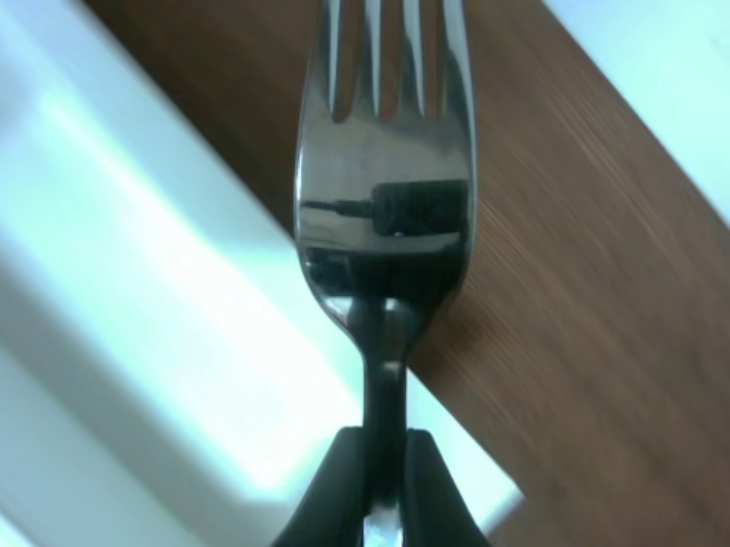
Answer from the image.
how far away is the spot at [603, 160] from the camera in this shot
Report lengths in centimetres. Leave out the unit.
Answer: 22.9
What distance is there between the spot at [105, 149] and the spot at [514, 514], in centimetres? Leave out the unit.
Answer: 22.8
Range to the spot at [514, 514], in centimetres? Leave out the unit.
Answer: 21.3
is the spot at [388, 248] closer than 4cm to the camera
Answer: No.
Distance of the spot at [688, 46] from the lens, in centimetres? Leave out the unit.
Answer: 22.4
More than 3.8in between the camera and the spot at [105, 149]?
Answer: Yes.
